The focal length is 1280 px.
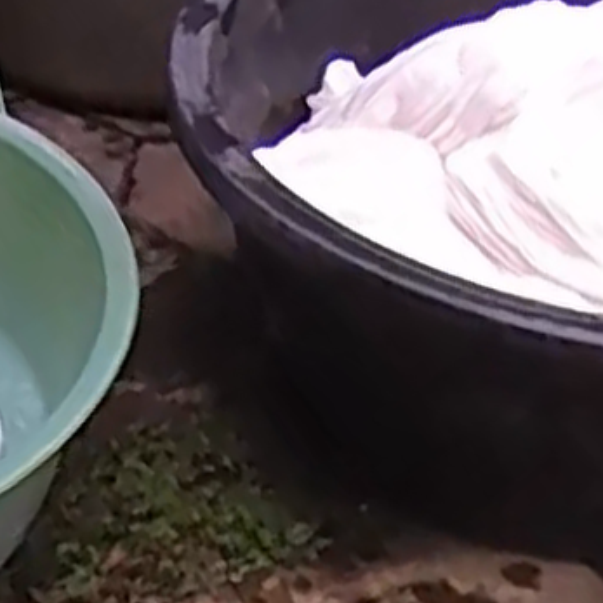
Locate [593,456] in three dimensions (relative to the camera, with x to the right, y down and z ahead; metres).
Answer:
(0.160, 0.085, 0.731)

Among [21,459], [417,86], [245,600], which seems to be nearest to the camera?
[21,459]

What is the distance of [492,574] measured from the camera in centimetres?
77.3

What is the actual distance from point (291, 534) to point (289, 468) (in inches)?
2.09

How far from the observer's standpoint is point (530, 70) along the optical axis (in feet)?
2.629

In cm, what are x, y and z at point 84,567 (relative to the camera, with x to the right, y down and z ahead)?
(-12.5, 15.3, 73.9)

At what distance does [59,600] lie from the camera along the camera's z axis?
716 millimetres

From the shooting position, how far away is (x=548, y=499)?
2.536ft

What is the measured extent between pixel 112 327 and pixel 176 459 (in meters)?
0.168

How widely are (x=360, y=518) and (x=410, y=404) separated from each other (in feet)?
0.256

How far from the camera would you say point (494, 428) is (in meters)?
0.741

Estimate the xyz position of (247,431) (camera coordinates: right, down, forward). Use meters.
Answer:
(-0.035, 0.083, 0.828)

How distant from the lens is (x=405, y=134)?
81.0 centimetres

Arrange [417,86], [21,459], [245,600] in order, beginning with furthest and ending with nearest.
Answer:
[417,86] → [245,600] → [21,459]

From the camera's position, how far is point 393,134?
804 millimetres

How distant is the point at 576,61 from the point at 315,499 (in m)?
0.313

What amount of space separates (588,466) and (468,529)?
9.6cm

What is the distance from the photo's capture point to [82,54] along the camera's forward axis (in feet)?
3.789

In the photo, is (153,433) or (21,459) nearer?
(21,459)

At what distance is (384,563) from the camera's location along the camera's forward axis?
2.501ft

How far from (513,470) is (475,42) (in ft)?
0.872

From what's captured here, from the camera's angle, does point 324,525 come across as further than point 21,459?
Yes
